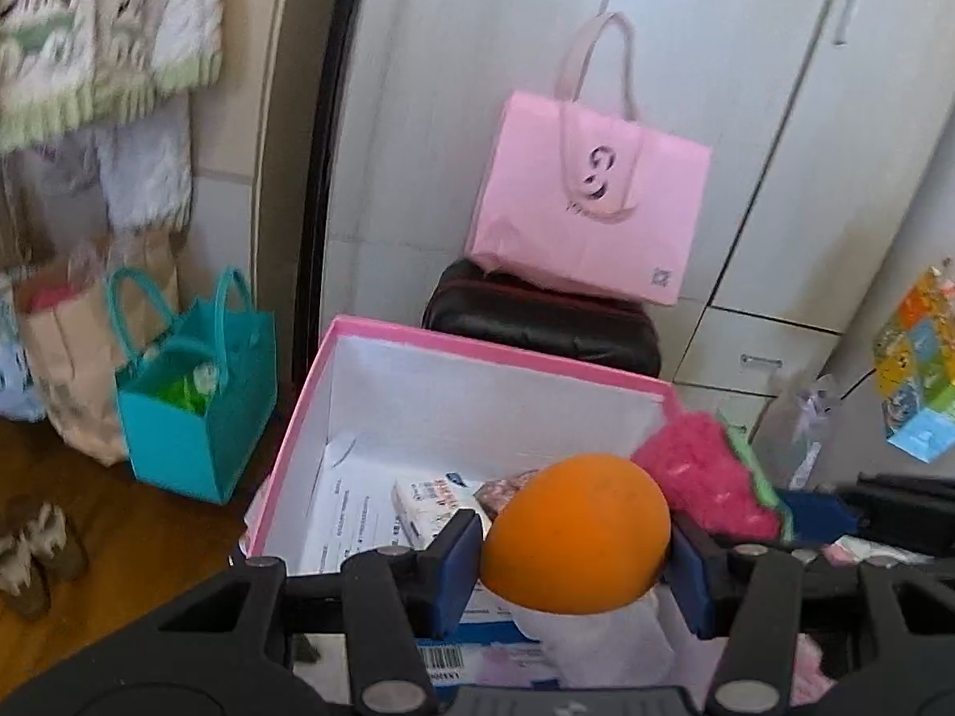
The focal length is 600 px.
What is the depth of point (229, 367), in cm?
78.1
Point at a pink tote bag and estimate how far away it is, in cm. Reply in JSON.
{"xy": [589, 202], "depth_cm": 82.3}
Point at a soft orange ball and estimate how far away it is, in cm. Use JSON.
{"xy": [580, 541], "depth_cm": 12.6}
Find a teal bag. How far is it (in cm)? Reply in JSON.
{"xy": [181, 450], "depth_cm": 74.0}
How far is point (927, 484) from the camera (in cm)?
20.0
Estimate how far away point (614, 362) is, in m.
0.864
